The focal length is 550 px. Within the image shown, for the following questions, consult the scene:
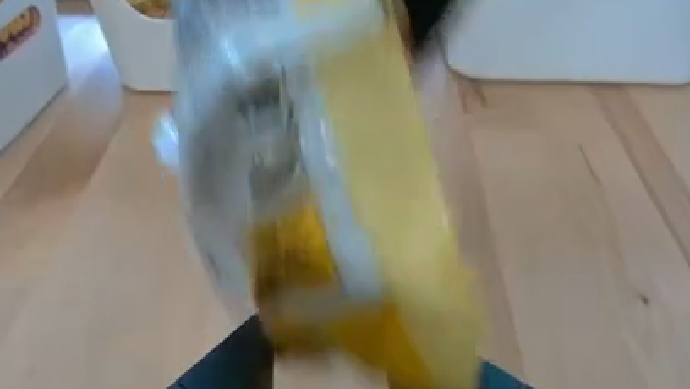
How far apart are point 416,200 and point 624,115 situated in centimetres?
37.6

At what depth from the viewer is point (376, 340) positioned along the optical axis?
8.1 centimetres

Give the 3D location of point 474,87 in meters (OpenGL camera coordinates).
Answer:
(0.094, 0.078, -0.426)

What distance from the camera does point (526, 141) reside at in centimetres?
37.7

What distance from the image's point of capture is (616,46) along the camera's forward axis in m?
0.41

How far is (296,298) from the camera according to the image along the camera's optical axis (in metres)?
0.09

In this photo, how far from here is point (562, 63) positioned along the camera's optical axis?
422 mm

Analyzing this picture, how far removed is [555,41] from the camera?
0.41 metres

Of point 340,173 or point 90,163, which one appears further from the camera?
point 90,163

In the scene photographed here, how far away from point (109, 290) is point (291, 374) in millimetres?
103

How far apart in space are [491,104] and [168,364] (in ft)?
0.95

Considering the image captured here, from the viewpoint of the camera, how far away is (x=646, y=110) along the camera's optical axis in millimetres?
413

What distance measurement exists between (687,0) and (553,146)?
0.13m

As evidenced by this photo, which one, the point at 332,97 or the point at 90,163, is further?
the point at 90,163

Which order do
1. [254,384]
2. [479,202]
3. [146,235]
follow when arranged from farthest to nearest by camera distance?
[479,202]
[146,235]
[254,384]

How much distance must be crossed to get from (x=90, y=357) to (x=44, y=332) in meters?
0.03

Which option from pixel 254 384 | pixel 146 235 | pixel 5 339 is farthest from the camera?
pixel 146 235

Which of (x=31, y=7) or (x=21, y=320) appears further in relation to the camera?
(x=31, y=7)

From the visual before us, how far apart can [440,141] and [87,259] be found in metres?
0.23

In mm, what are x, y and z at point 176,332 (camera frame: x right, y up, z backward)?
(-78, -64, -242)

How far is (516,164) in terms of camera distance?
35.5 cm

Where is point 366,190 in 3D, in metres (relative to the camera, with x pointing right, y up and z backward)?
(0.003, 0.000, -0.079)

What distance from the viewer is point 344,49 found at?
82 millimetres
